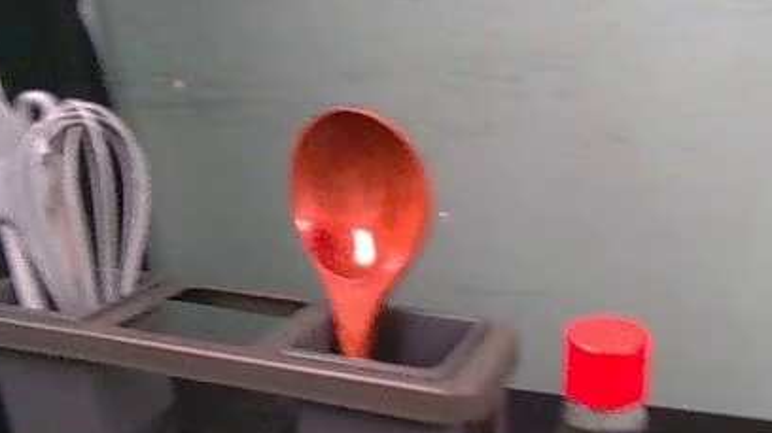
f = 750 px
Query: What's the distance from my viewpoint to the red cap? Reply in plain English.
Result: I'd estimate 244 millimeters.
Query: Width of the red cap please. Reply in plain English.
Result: Approximately 27 millimeters.
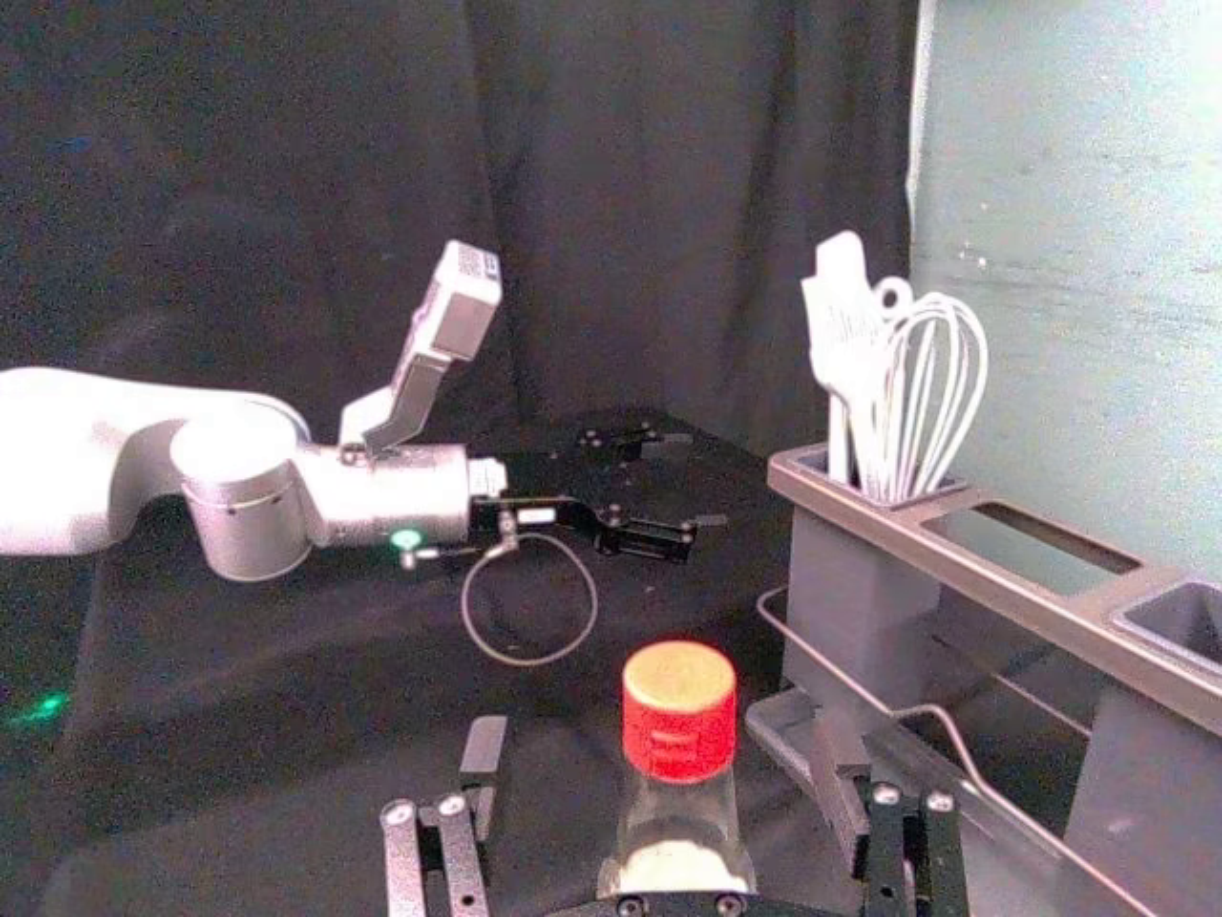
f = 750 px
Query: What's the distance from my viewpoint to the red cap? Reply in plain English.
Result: I'd estimate 188 millimeters.
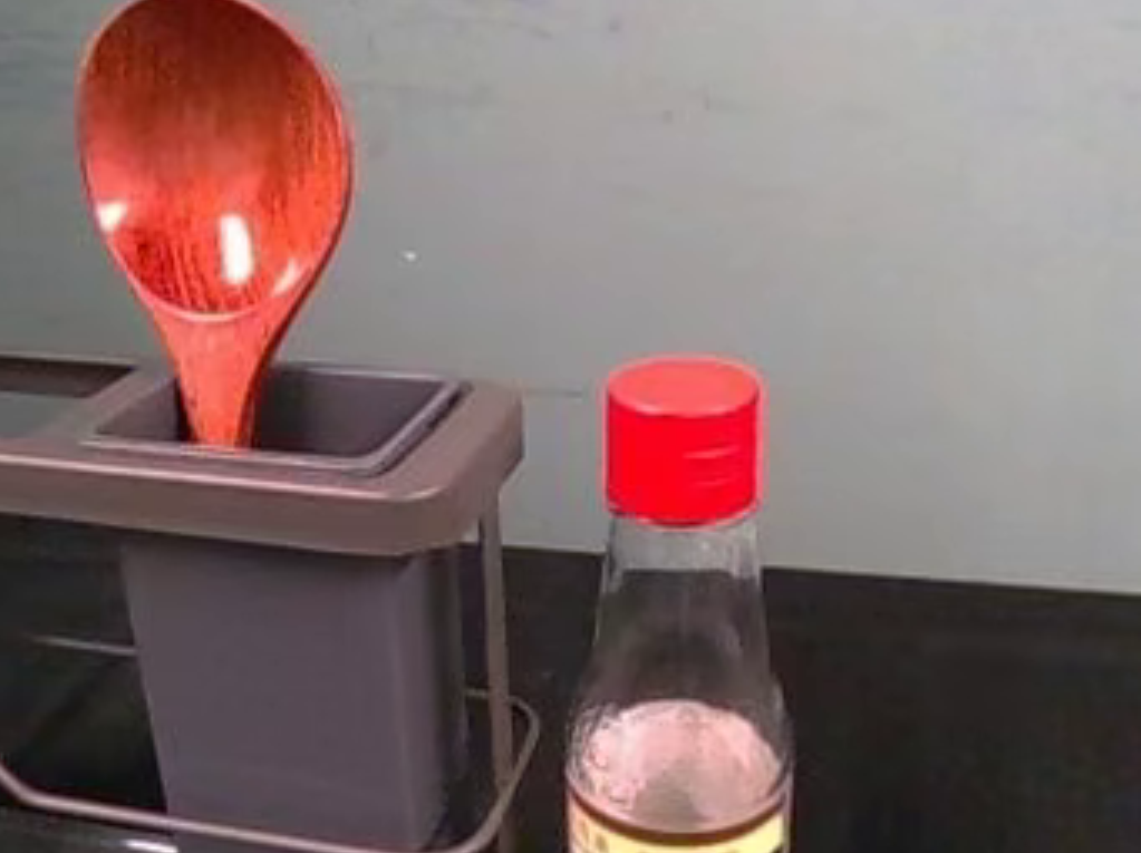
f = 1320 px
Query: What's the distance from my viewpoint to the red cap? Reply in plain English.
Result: I'd estimate 228 millimeters.
